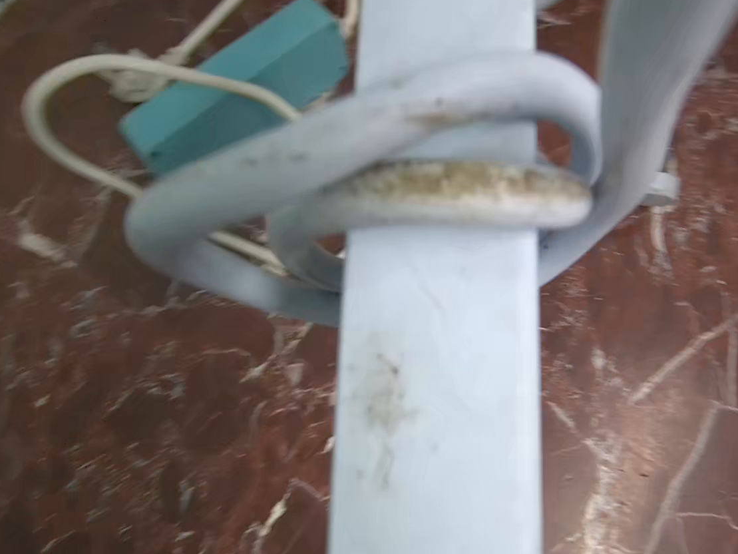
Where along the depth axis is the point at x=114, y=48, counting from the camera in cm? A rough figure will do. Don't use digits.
Forty centimetres
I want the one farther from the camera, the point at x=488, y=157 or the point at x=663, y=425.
The point at x=663, y=425
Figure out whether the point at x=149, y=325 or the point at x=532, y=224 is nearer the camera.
The point at x=532, y=224
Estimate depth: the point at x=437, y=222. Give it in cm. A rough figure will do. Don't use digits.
Six centimetres
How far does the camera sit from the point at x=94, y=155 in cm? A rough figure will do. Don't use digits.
Thirty-seven centimetres
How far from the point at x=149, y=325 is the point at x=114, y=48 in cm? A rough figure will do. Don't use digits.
Twenty-two centimetres
